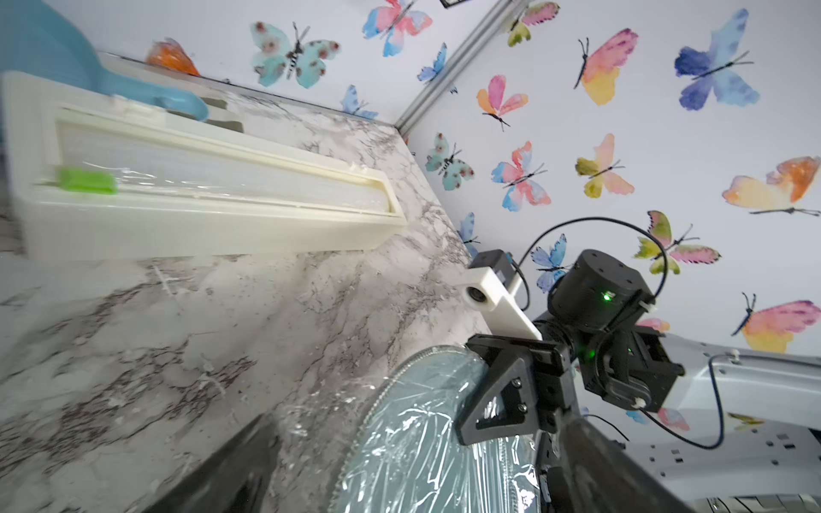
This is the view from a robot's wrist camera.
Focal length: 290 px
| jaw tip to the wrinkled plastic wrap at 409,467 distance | 8.7 cm. |
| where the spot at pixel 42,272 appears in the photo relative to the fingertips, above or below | Above. |
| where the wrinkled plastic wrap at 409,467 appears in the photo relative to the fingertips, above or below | Below. |
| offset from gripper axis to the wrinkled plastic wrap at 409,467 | 0.3 cm to the left, 8.1 cm down. |
